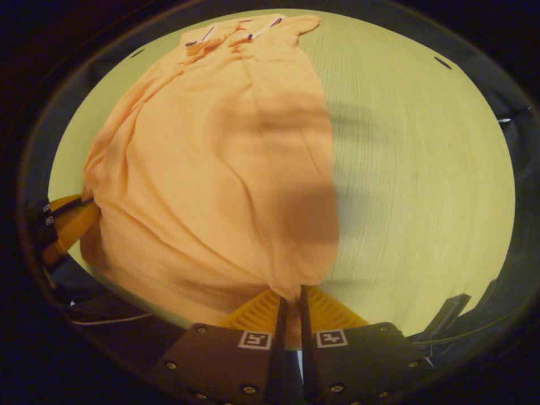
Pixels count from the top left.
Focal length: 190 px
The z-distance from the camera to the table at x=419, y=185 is 115 millimetres.
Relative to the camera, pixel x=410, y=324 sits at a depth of 107 millimetres.
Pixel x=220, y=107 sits 130 millimetres from the camera.
